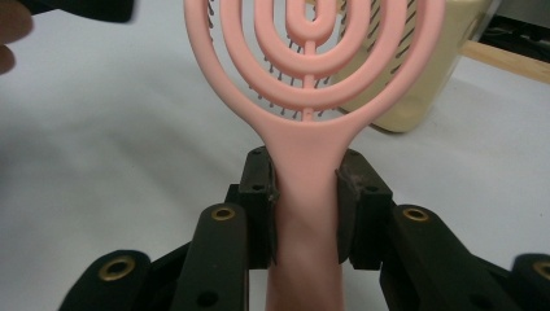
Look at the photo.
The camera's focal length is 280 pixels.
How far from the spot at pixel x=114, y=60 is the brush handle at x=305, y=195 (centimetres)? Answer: 32.7 centimetres
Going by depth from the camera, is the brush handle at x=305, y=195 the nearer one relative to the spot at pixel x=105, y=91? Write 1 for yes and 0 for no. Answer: 1
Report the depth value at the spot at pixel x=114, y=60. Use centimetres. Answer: 31.6 centimetres
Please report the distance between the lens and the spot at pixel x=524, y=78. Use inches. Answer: 11.8 inches
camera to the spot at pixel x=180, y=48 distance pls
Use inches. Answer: 13.1 inches
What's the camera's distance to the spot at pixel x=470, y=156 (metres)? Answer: 0.225 metres
